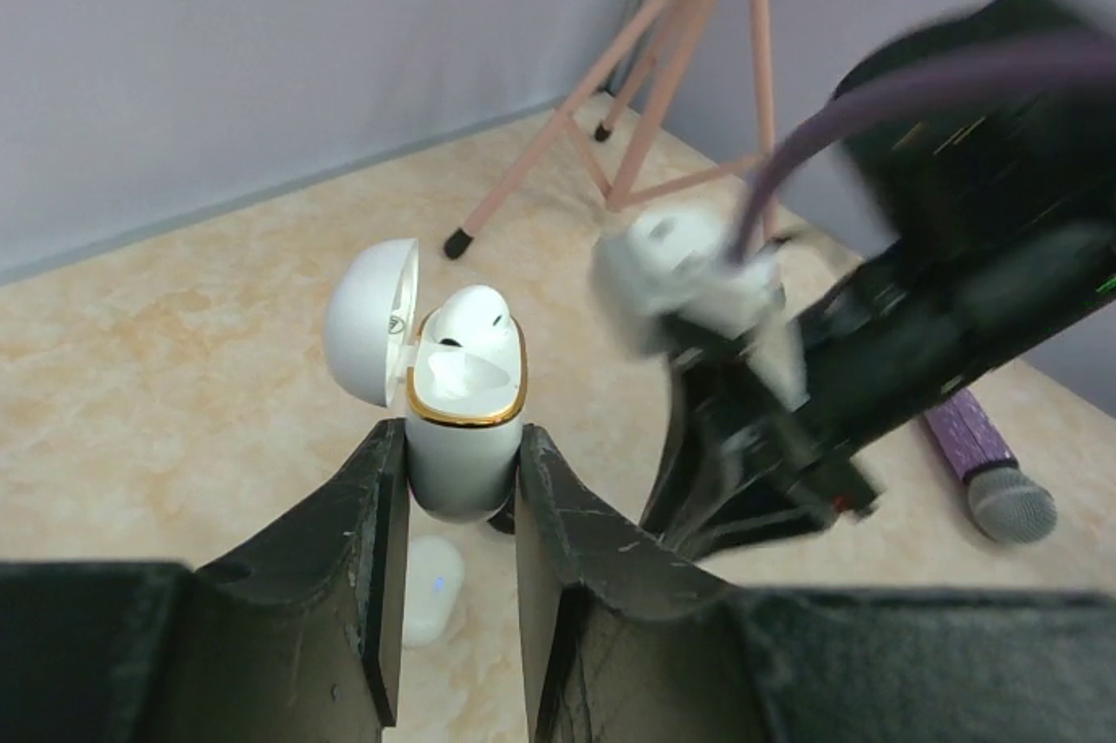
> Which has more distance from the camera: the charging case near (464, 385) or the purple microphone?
The purple microphone
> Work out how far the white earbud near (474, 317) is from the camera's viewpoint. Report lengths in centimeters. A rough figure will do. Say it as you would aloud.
Thirteen centimetres
